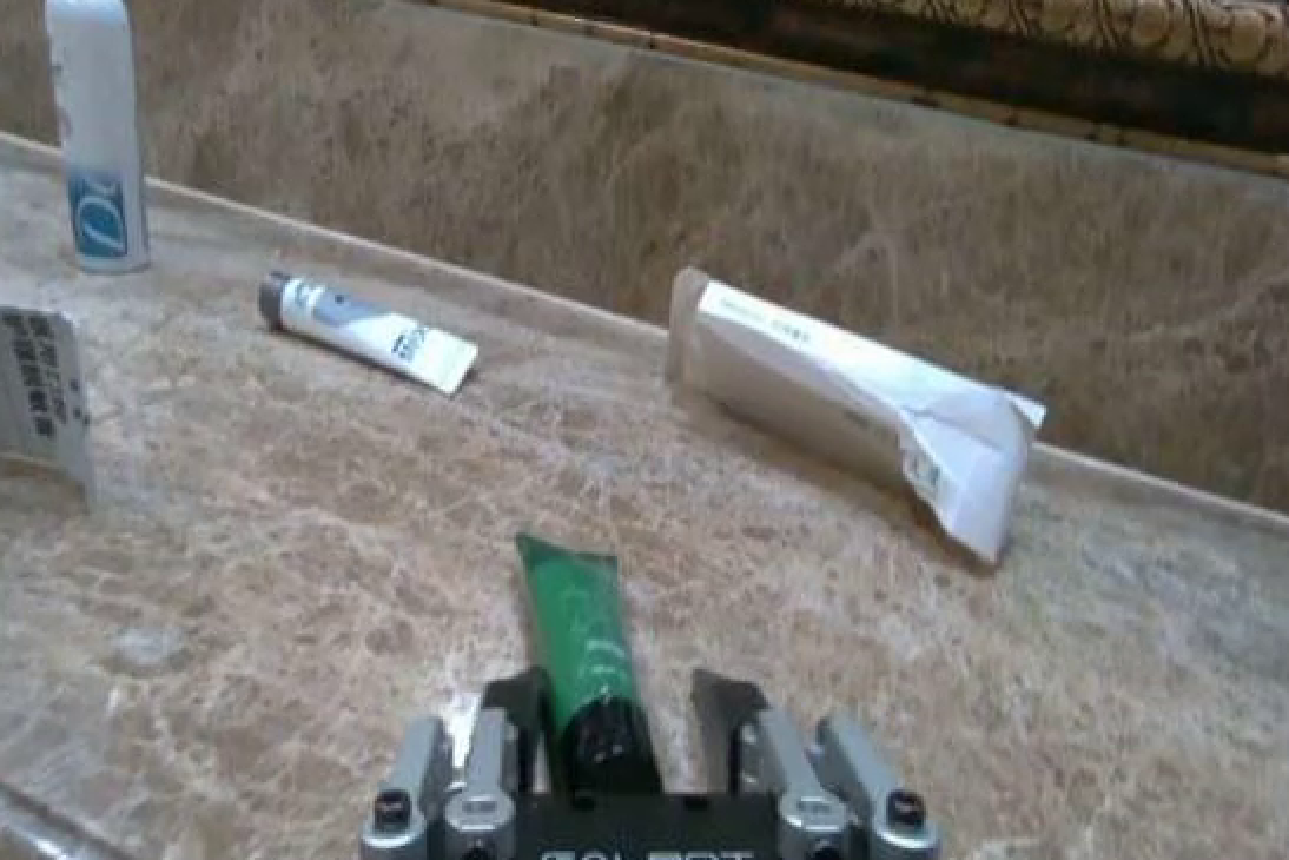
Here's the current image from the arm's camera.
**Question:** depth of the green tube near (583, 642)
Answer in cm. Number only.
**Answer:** 21.0

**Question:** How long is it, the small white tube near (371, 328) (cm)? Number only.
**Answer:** 11.6

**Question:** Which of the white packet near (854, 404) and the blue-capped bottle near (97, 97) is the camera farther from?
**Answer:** blue-capped bottle

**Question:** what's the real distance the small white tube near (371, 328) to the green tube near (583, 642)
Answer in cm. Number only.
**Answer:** 22.6

